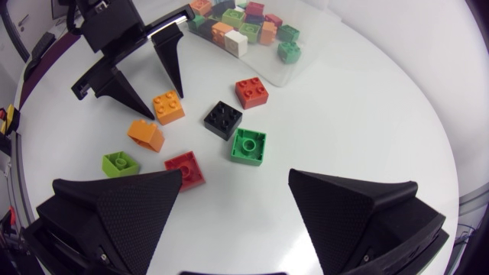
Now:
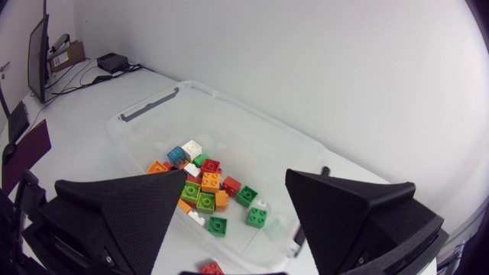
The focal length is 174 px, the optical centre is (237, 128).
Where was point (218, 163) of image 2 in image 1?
[263, 5]
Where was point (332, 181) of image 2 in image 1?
on the gripper
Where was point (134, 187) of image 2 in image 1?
on the gripper
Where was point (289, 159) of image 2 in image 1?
out of view
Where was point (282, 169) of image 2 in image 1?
[328, 0]
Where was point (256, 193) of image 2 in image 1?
[301, 34]
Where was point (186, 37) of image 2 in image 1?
out of view
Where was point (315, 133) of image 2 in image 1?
[354, 22]
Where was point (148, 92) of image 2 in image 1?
out of view
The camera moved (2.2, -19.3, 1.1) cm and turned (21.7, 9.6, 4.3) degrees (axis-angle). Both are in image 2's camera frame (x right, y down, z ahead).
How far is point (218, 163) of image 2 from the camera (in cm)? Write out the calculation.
Same point in image 1: (263, 5)
Lens distortion: too large to triangulate
Depth ≈ 34.1 cm
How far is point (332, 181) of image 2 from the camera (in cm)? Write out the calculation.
Same point in image 1: it moves with the camera, so can't triangulate
Depth ≈ 6.4 cm
